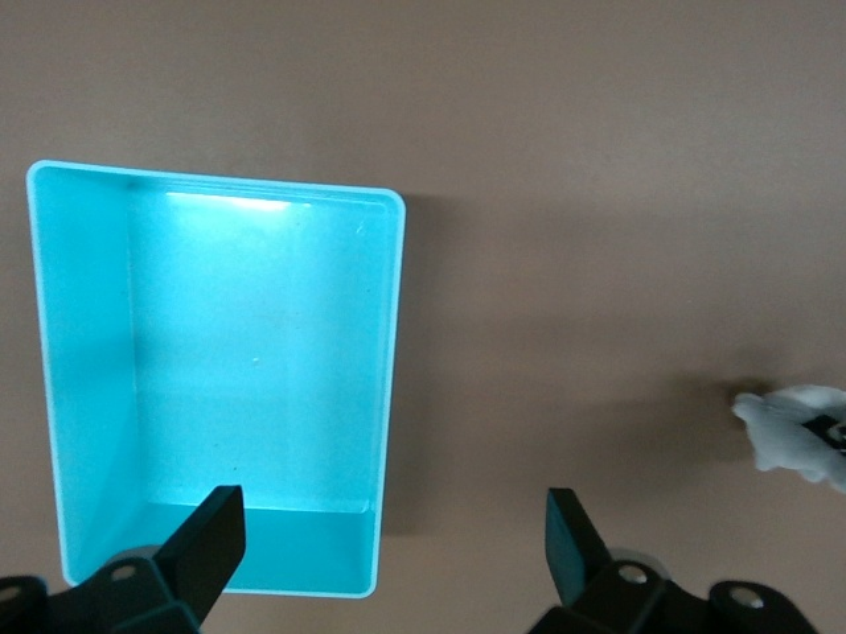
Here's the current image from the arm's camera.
If I want the fingers aimed exactly at the blue container at (x=218, y=311), how do I shift them without going forward? (Unit: centimeters)
Answer: You'd go 17.3 centimetres to the left and 4.7 centimetres up.
Is the small pale grey plush toy at (x=795, y=423) positioned less than 27 centimetres from the arm's fingertips? (yes/no)
Answer: no
Forward gap along the gripper's pointing direction between gripper tips and the blue container at (x=218, y=311)? (Unit: centimeters)
Answer: The blue container at (x=218, y=311) is 29.0 centimetres ahead.
